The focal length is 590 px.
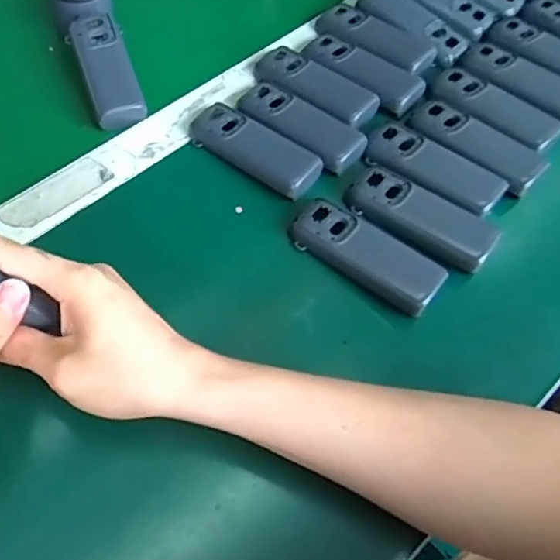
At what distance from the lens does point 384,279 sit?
412 millimetres

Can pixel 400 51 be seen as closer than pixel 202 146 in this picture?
No

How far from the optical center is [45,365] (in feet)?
0.985

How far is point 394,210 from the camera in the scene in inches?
17.44

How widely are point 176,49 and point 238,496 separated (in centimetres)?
100.7

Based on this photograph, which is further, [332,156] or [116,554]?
[332,156]

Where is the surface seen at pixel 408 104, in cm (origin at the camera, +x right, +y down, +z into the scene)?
(10.0, -14.4, 49.6)

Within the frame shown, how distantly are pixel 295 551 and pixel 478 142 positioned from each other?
12.79 inches

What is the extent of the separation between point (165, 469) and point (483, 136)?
346mm

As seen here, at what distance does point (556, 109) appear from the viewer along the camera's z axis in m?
0.512

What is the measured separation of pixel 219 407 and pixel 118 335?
0.214 ft

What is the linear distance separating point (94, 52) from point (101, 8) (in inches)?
2.27

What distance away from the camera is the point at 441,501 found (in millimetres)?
318

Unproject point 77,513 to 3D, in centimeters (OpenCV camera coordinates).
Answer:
(-13.0, 14.9, 37.2)

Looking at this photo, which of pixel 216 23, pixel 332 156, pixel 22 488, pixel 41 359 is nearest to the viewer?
pixel 41 359

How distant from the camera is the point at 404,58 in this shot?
51.4 cm

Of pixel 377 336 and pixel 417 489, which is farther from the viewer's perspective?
pixel 377 336

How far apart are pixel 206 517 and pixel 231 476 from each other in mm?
32

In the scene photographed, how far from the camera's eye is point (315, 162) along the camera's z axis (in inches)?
17.49

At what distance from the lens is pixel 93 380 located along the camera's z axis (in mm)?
299

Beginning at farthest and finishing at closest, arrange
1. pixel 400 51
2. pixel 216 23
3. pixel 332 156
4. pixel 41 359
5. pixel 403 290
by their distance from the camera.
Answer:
pixel 216 23, pixel 400 51, pixel 332 156, pixel 403 290, pixel 41 359

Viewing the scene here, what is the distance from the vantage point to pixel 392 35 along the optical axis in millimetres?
528

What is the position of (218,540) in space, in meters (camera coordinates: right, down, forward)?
(-0.042, 0.167, 0.394)
